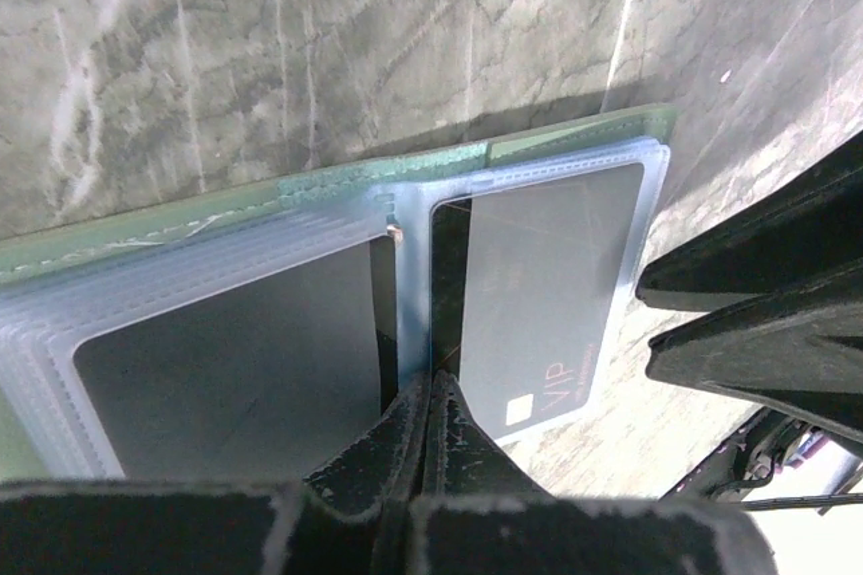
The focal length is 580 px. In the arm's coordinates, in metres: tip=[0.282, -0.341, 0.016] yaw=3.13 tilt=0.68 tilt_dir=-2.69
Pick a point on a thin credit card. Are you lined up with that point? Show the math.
Thin credit card: pixel (528, 243)
Where the gripper would land if lowered vertically: (423, 371)
Offset right in the image ≈ 0.025 m
Offset up in the image ≈ 0.035 m
Image right, in the arm's axes = (cos(yaw), sin(yaw)) = (cos(3.13), sin(3.13)) = (-1.000, 0.012)
Image up, in the arm's axes = (-sin(yaw), cos(yaw)) = (-0.012, -1.000)
Move = offset right × image right + offset up × image up = 0.025 × (-1.000, 0.012) + 0.035 × (-0.012, -1.000) = (-0.025, -0.035) m
Target = tip + move = (0.282, -0.341) + (-0.025, -0.035) = (0.257, -0.376) m
Distance to move = √((-0.025)² + (-0.035)²) = 0.043 m
Lined up (within 0.02 m)? 0.043 ≥ 0.02, so no
